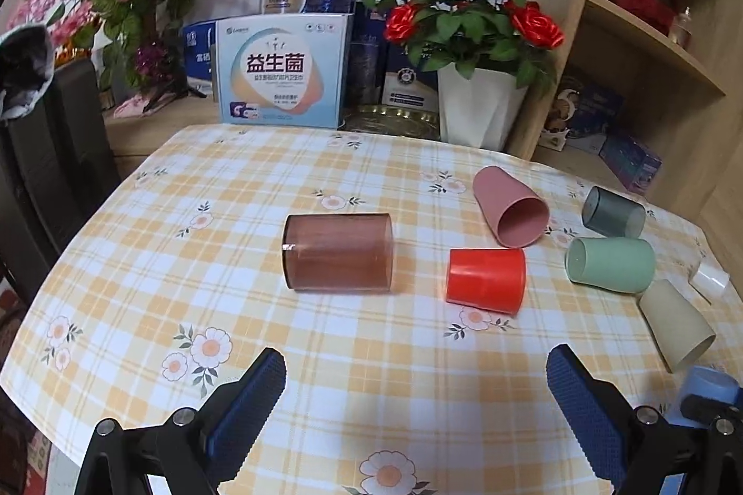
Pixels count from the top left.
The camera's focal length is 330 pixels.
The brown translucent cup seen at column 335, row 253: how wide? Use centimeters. 9.1 cm.
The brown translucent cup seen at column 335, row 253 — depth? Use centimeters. 25.6 cm.
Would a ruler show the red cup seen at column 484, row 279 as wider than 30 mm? Yes.
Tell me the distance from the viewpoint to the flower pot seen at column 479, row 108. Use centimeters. 49.9 cm.
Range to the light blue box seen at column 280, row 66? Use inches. 19.9 in.
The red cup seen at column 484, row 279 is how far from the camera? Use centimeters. 27.4 cm.
